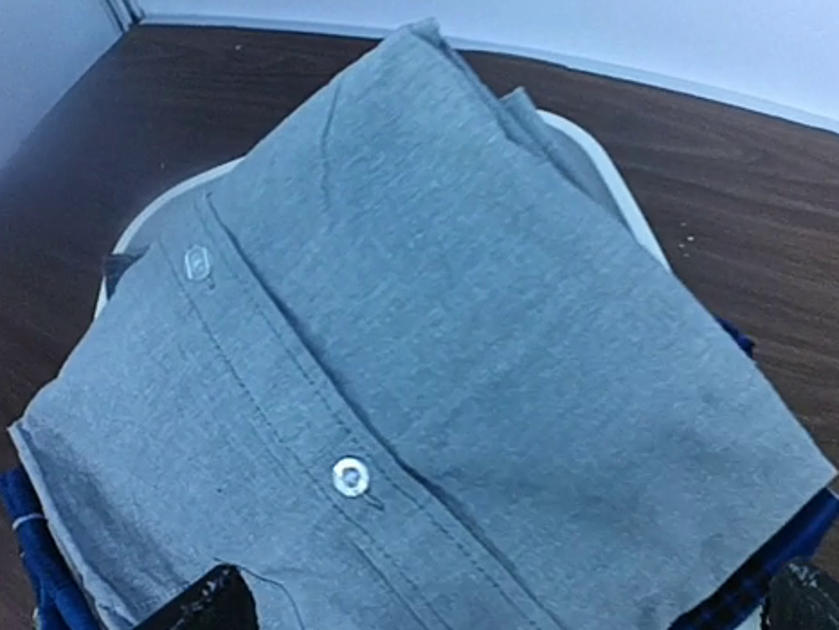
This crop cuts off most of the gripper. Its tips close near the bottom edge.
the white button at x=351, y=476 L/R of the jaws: left
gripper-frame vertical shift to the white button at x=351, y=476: down by 1.3 inches
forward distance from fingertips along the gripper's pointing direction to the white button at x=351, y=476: 2.7 inches
